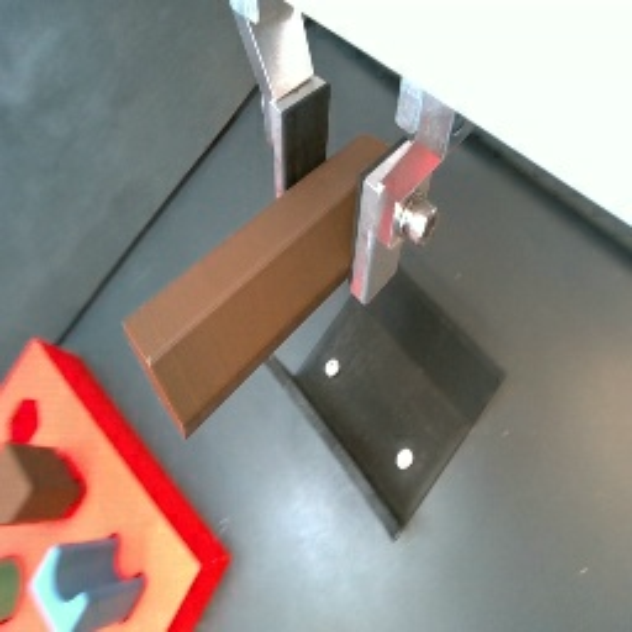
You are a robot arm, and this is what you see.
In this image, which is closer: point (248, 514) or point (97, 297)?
Point (248, 514)
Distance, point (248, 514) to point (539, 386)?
23.1 centimeters
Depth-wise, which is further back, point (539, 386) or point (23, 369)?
Point (23, 369)
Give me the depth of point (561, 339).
28.0 centimeters
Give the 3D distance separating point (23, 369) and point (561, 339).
44.5 centimeters
